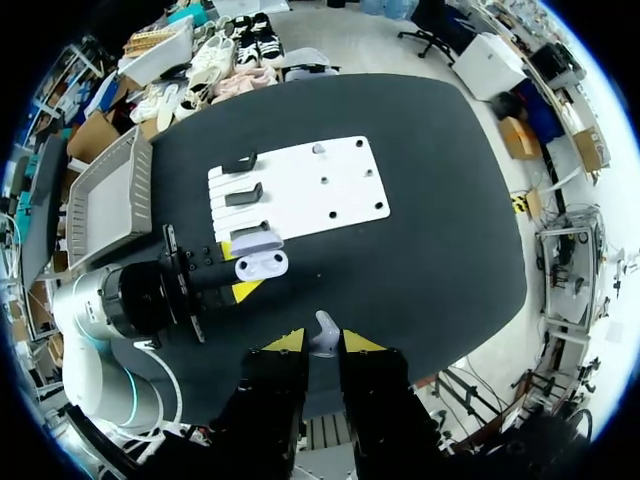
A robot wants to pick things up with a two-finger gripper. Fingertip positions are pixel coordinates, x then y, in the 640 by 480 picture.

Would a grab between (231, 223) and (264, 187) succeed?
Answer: No

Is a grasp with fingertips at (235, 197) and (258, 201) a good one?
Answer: No

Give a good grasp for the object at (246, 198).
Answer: [[244, 187], [249, 211]]

